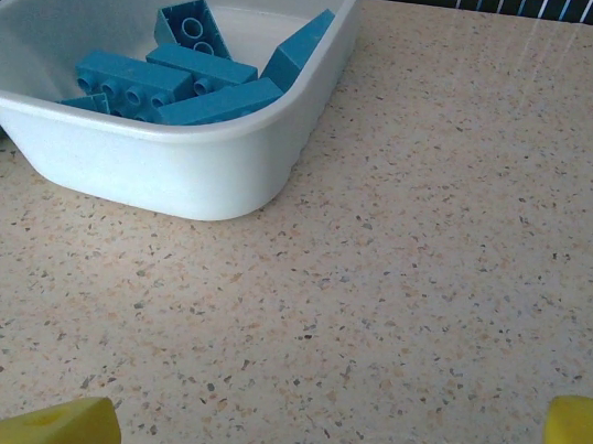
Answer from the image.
- From the fingertips, how would one move along the gripper's axes to arrive at the long light-blue plastic brick at (213,72)?
- left 6.4 centimeters / up 6.0 centimeters / forward 19.5 centimeters
- How far left or right should I steer the arm to line up with the blue brick at (229,103)?
- left 5.0 centimeters
- So how far away from us is the blue brick at (229,103) in this picture?
- 22.2 centimeters
- Compute the up-down displacement of the blue brick at (229,103) from the gripper's pointing axis in the tool frame.
- up 4.6 centimeters
